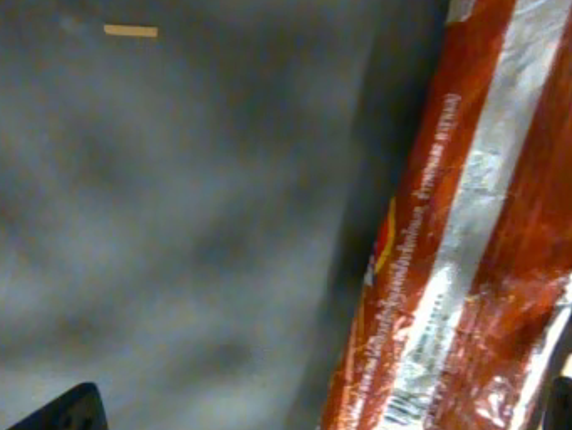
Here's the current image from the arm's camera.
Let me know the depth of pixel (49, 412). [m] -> Somewhere near 0.082 metres.
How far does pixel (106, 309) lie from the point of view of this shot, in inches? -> I'd say 4.8 inches.
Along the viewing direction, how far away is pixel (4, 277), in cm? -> It's 11.8 centimetres away.
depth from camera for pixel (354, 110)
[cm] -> Maybe 11.7 centimetres.
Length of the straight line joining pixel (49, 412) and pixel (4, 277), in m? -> roughly 0.045 metres
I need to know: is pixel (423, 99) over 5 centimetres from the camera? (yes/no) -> yes
